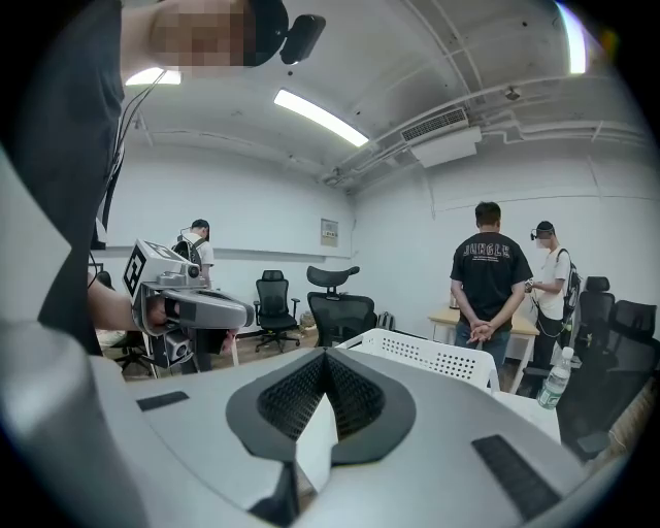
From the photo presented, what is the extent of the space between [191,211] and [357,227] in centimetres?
318.8

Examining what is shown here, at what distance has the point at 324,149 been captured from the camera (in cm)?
236.2

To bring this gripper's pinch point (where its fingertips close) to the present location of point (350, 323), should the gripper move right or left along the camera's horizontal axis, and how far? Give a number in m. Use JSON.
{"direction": "right", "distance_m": 0.180}

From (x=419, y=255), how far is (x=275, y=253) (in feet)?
8.091

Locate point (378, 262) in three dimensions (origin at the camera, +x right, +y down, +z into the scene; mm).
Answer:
(1050, -184, 3055)

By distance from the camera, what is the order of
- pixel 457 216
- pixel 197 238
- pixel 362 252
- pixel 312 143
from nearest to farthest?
pixel 197 238 < pixel 457 216 < pixel 312 143 < pixel 362 252

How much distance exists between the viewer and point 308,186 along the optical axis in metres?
2.898

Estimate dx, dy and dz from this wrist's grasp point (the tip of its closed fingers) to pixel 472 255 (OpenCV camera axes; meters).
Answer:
(0.986, -0.163, 0.715)

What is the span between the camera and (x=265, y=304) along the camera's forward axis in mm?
2317

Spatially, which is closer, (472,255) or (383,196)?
(472,255)

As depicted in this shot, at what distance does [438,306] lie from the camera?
7.038ft

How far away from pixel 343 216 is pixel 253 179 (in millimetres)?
2021

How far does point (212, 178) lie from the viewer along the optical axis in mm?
1906

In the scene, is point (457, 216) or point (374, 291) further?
point (374, 291)

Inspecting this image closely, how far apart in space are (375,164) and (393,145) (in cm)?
54.8

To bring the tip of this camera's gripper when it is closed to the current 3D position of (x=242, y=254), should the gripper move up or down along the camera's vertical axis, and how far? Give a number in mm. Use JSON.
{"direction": "up", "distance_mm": 335}

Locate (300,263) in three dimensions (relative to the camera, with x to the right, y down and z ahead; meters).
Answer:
(-0.498, -0.153, 2.938)

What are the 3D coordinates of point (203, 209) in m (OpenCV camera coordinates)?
(-1.832, -0.922, 1.886)

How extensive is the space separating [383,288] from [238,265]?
2.636 meters

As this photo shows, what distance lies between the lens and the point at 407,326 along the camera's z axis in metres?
2.539

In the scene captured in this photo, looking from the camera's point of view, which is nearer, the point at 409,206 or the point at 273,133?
the point at 273,133

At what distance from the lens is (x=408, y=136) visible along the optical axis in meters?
1.552

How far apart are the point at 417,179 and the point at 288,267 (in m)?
2.842

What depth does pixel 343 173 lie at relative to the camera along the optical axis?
9.045 feet

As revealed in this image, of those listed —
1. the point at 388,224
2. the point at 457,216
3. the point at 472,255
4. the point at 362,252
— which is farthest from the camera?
the point at 362,252

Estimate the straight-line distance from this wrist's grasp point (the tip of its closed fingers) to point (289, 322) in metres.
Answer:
2.240

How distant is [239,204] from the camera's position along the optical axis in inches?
86.46
